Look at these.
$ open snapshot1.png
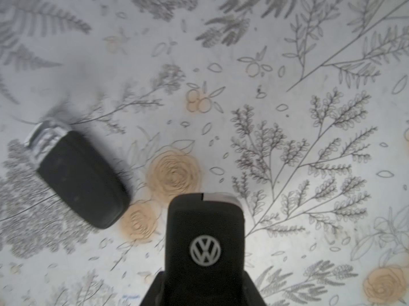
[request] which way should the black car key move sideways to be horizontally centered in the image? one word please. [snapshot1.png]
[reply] right
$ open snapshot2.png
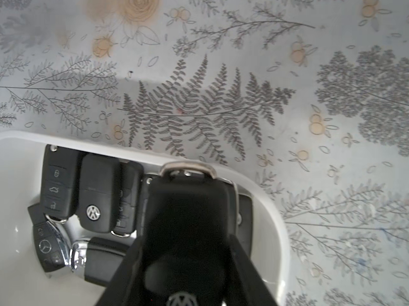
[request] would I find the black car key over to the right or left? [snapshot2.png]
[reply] left
